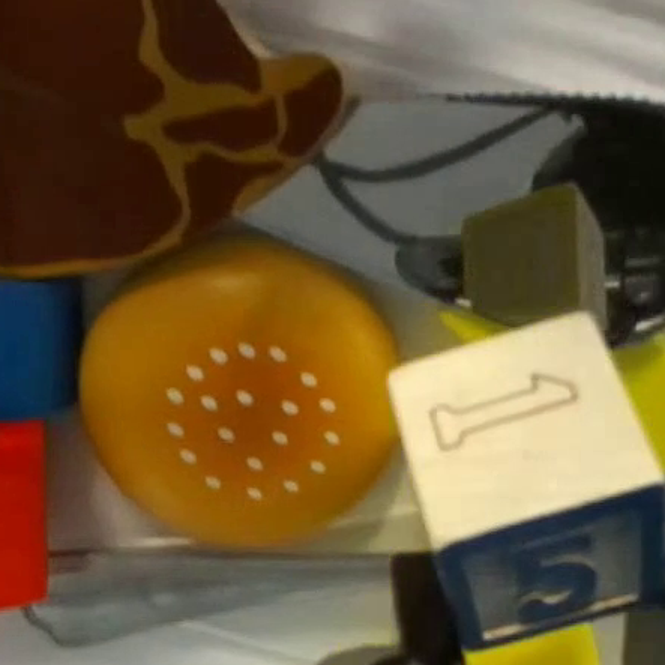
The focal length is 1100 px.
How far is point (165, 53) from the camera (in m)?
0.207
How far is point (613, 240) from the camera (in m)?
0.217
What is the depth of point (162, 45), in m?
0.207
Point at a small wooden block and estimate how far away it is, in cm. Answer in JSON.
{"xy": [538, 476], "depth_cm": 13.9}
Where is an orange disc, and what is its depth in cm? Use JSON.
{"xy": [237, 361], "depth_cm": 23.1}
